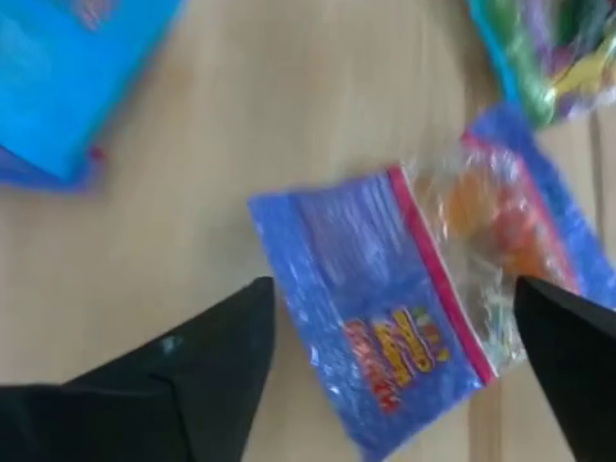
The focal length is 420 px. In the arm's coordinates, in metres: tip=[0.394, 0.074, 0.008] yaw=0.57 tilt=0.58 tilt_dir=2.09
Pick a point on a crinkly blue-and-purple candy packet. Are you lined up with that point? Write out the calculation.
Crinkly blue-and-purple candy packet: pixel (433, 289)
Where the gripper would land: (405, 302)
Offset right in the image: about 0.009 m
Offset up in the image: about 0.004 m
Image right, in the arm's axes = (cos(yaw), sin(yaw)) = (cos(0.57), sin(0.57)) = (0.842, 0.540)
Image up, in the arm's axes = (-sin(yaw), cos(yaw)) = (-0.540, 0.842)
Move = offset right * image right + offset up * image up = 0.009 * (0.842, 0.540) + 0.004 * (-0.540, 0.842) = (0.005, 0.008) m
New position = tip + move = (0.394, 0.074) + (0.005, 0.008) = (0.399, 0.082) m
Distance to move = sqrt(0.005^2 + 0.008^2) = 0.009 m
Lined up (within 0.02 m)? 0.009 < 0.02, so yes
